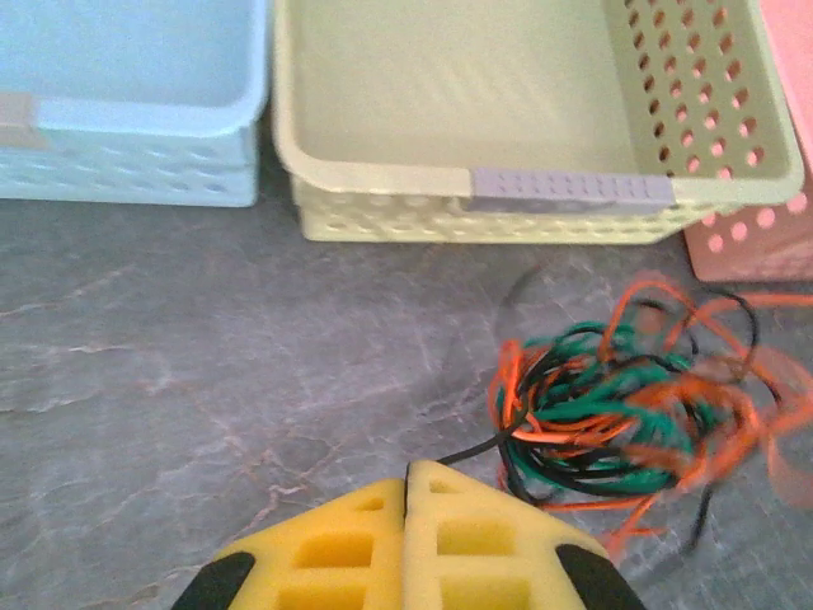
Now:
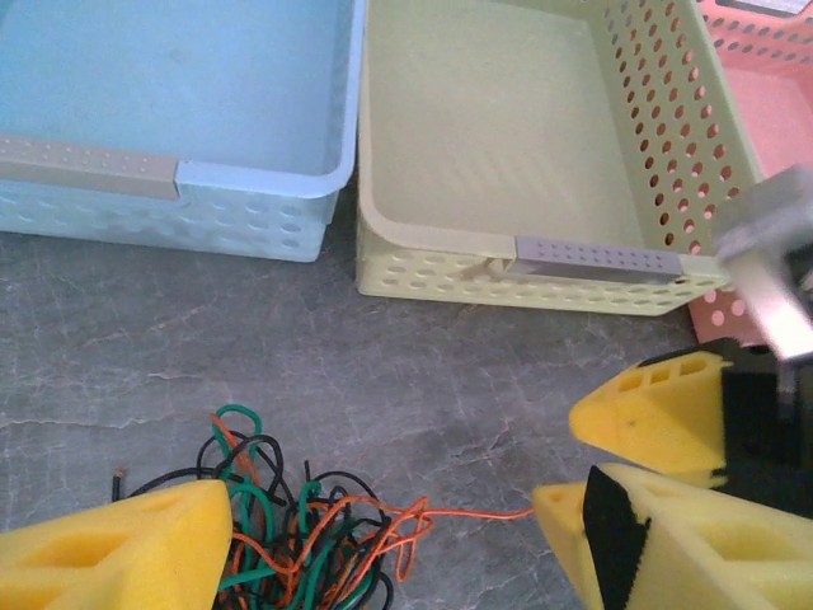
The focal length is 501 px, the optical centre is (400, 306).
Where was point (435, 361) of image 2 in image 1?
[396, 311]
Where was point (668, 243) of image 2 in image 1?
[663, 158]
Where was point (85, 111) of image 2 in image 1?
out of view
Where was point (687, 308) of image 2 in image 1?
[683, 234]
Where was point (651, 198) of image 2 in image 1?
[644, 105]
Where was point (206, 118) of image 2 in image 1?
[110, 36]
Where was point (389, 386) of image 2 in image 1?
[345, 343]
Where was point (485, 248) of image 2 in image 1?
[437, 186]
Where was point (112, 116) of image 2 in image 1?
out of view
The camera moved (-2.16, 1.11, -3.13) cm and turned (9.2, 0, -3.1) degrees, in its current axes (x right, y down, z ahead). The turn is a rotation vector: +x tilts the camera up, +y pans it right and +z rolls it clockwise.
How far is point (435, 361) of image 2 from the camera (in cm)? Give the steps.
Same point in image 1: (396, 311)
Lens distortion: small
Corrected for the turn = (396, 311) rotated by (-9.2, 0, 3.1) degrees = (393, 392)
Shift in x = 393 - 435 = -42 px
Pixels from centre = 393 - 400 = -7 px
Depth = (focal length × move right - pixels from centre × move ahead) / shift = (501 × (-2.16) - (-7) × (-3.13)) / (-42) = (-1082.16 - 21.91) / (-42) = -1104.07 / (-42) = 26.3 cm
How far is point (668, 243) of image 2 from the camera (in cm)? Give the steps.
Same point in image 1: (663, 158)
Lens distortion: small
Corrected for the turn = (663, 158) rotated by (-9.2, 0, 3.1) degrees = (660, 256)
Shift in y = 256 - 243 = 13 px
Pixels from centre = 256 - 306 = -50 px
Depth = (focal length × move down - pixels from centre × move ahead) / shift = (501 × 1.11 - (-50) × (-3.13)) / 13 = (556.11 - 156.5) / 13 = 399.61 / 13 = 30.7 cm
